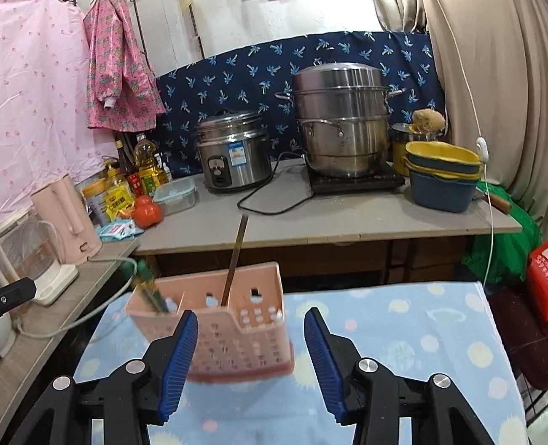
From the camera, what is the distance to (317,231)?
582 mm

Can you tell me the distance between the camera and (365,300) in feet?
1.33

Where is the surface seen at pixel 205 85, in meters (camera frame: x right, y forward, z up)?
(-0.269, 0.964, 0.585)

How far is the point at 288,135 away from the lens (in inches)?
42.25

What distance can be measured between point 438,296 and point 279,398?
0.31 meters

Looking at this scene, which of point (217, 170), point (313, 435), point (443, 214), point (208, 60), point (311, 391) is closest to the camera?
point (313, 435)

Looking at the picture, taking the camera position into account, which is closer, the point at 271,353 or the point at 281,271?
the point at 271,353

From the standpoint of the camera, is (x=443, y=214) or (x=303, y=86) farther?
(x=303, y=86)

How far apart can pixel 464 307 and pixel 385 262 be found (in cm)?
38.0

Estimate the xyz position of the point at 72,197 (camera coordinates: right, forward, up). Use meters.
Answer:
(-0.495, 0.508, 0.079)

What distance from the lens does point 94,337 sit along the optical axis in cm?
39.8

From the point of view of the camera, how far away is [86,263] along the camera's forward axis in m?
0.56

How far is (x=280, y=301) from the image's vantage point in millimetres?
293

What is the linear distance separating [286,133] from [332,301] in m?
0.83

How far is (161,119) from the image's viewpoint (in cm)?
106.6

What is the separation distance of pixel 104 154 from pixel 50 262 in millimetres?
635

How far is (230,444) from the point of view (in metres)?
0.22
